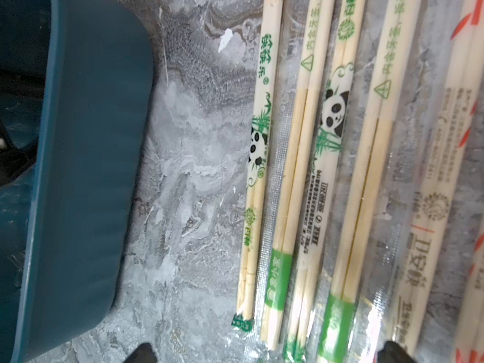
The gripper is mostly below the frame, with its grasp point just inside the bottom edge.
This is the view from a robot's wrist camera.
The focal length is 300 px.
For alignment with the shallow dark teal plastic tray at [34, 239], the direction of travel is left.
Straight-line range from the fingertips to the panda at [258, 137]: 94 millimeters.
